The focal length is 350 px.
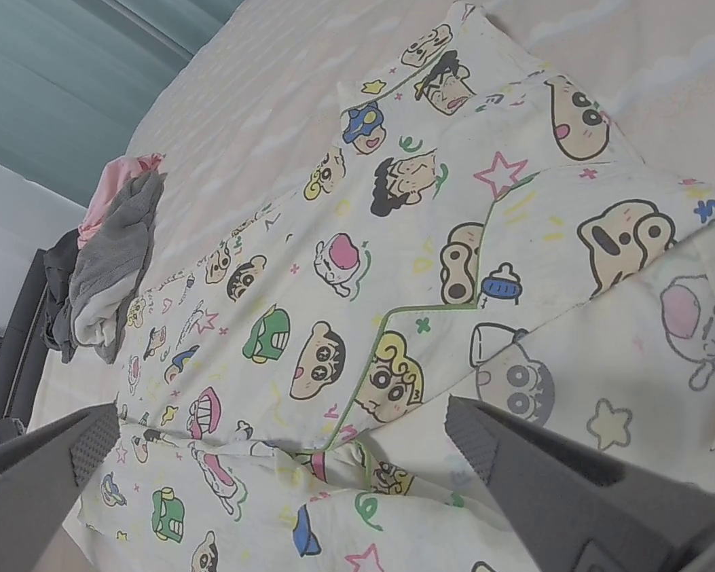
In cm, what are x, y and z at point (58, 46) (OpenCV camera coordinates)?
(-135.7, -110.7, 101.4)

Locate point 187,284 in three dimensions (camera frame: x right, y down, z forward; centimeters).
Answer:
(-19.6, 0.3, 37.9)

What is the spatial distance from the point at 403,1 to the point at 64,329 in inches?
33.90

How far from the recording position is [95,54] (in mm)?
1110

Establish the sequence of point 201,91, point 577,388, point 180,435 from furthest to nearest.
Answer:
point 201,91, point 180,435, point 577,388

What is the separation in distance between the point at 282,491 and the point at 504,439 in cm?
15.6

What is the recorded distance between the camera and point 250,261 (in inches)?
11.68

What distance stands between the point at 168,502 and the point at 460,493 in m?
0.220

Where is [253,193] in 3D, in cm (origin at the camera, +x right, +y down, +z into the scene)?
(-11.1, -10.0, 36.0)

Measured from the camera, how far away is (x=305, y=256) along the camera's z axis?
0.886 ft

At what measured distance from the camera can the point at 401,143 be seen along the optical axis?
0.240 m

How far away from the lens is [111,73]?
122.6 centimetres

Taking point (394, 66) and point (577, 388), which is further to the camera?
point (394, 66)

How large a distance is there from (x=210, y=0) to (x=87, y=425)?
1607 millimetres

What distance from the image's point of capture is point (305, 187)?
288 mm

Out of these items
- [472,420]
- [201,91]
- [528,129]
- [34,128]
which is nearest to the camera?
[472,420]

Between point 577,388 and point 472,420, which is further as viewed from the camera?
point 577,388

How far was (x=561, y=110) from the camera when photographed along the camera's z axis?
0.534ft

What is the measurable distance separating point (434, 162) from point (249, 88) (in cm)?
45.5

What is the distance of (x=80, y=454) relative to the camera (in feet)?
0.209

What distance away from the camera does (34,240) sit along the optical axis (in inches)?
70.34

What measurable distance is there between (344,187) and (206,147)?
1.302ft

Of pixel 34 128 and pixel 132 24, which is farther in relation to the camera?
pixel 34 128
